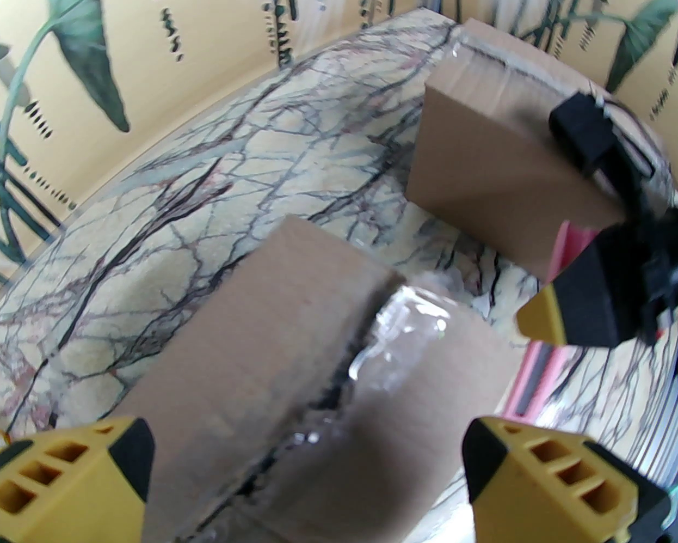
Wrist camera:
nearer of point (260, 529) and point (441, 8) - Point (260, 529)
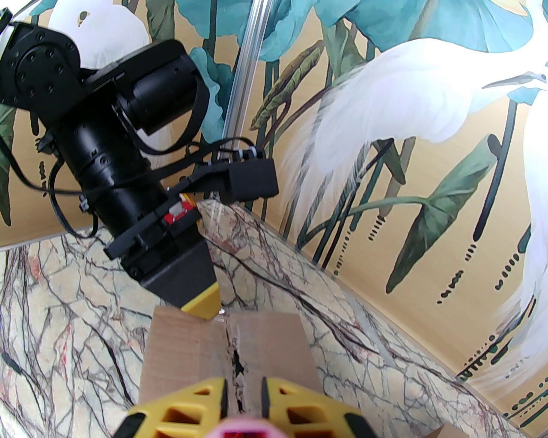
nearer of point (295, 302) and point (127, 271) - Point (127, 271)
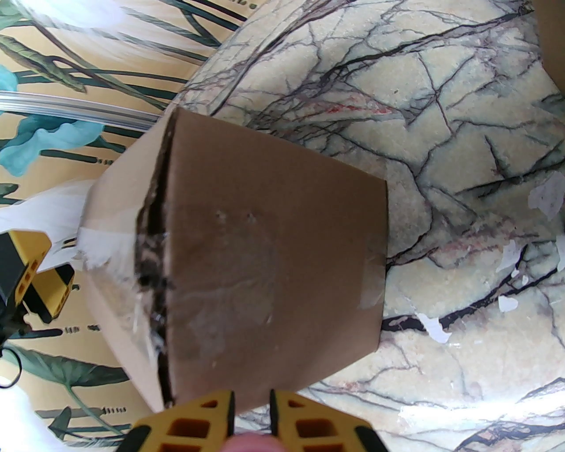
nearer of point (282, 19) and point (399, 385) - Point (399, 385)
